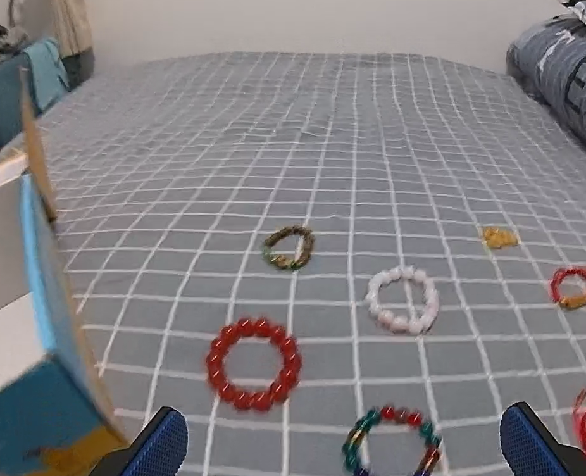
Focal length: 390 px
Measured in 3D, the distance from pixel x=350, y=282 to pixel x=525, y=214 is 292 mm.
Seen from the camera, pixel x=563, y=472 lies at a depth of 58 mm.
The depth at pixel x=427, y=157 is 619 mm.
Seen from the camera, pixel x=281, y=366 lies at a depth of 267 mm.
The camera's distance to pixel x=525, y=214 is greater than its distance to pixel x=240, y=403 by 212 mm.
The distance between the lens and pixel x=561, y=450 is 65 mm.
Measured from the camera, pixel x=350, y=282 is 337 mm away.
Taking depth into account, pixel x=563, y=472 and pixel x=561, y=450 are 8 mm apart.
